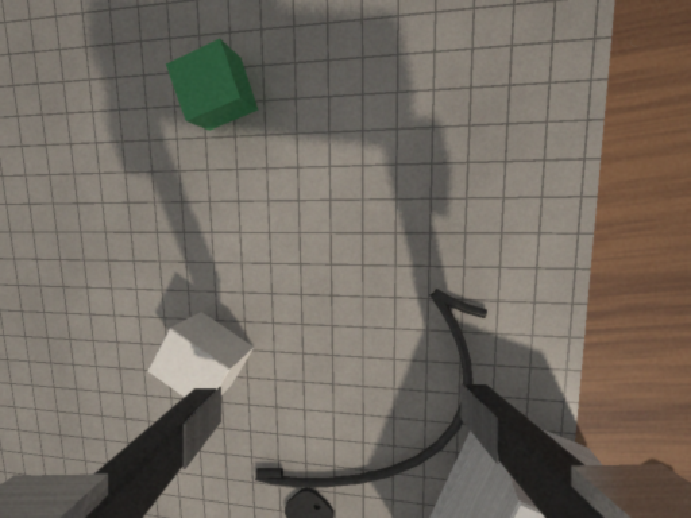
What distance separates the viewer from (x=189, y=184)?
18.5cm

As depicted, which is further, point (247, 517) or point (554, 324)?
point (247, 517)

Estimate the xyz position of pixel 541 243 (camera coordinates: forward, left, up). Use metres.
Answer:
(0.161, -0.089, 0.007)

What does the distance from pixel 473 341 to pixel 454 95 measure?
11.5 cm

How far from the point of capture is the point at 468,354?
17.0cm

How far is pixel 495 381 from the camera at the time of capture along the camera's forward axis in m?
0.173

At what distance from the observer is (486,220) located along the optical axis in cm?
16.3

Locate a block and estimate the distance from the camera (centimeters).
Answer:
[200,356], 16.7 centimeters

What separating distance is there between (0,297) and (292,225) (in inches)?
7.55

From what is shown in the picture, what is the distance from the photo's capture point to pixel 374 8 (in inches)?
6.24

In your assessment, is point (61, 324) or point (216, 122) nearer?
point (216, 122)

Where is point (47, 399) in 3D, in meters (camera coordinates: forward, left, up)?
(0.222, 0.186, -0.088)

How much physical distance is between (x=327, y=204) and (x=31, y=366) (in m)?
0.213

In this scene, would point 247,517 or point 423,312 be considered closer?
point 423,312

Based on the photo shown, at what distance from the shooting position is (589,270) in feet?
0.522

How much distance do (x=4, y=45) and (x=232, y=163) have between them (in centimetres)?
14.5

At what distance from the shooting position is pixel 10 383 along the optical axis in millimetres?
225

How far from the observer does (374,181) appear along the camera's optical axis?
16.9 cm
